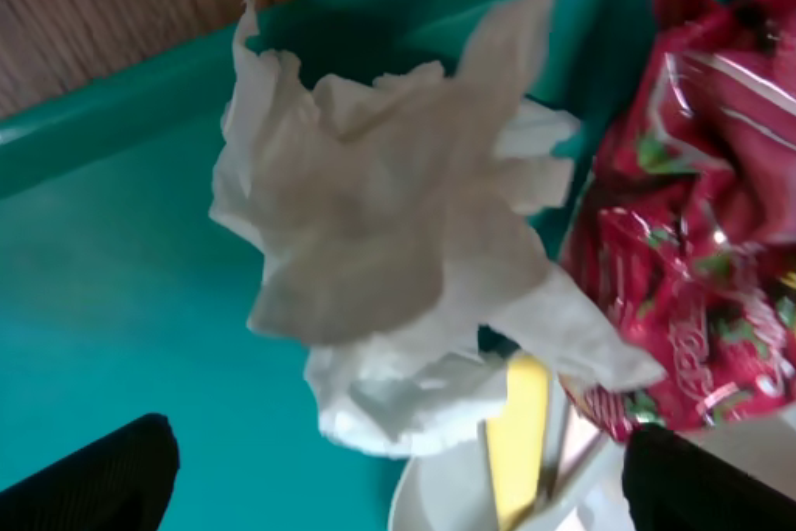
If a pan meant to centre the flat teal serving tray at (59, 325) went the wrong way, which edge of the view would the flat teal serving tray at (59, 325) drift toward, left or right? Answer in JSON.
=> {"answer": "left"}
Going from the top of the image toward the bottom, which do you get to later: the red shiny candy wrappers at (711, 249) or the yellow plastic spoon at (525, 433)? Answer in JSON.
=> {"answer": "the yellow plastic spoon"}
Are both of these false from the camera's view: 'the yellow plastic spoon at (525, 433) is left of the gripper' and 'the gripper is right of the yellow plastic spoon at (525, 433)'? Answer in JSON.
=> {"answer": "yes"}
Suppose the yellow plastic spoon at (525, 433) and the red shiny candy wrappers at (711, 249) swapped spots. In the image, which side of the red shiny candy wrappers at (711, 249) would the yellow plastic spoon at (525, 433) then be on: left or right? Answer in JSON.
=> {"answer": "right"}
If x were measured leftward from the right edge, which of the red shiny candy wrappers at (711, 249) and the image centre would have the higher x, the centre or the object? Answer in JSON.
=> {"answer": "the centre"}
